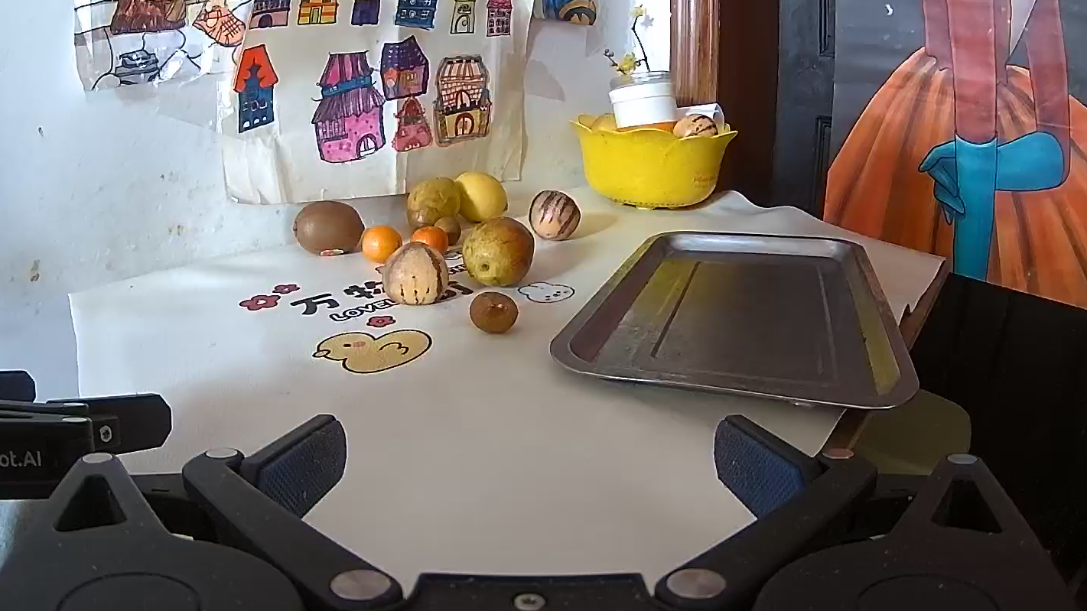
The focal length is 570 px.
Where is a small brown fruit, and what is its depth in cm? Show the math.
Pixel: (491, 312)
Endpoints: (470, 305), (515, 320)
Span in pixels = √((515 - 470)² + (320 - 305)²) = 47 px
Physical span ≈ 2.9 cm
Depth = focal length · physical span / span in pixels = 570 · 2.9 / 47 = 35.2 cm
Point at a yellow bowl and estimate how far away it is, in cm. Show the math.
Pixel: (644, 167)
Endpoints: (583, 159), (719, 169)
Span in pixels = √((719 - 583)² + (169 - 159)²) = 136 px
Physical span ≈ 16.3 cm
Depth = focal length · physical span / span in pixels = 570 · 16.3 / 136 = 68.3 cm
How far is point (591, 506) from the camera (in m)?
0.208
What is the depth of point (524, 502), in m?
0.212
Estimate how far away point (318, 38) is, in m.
0.485
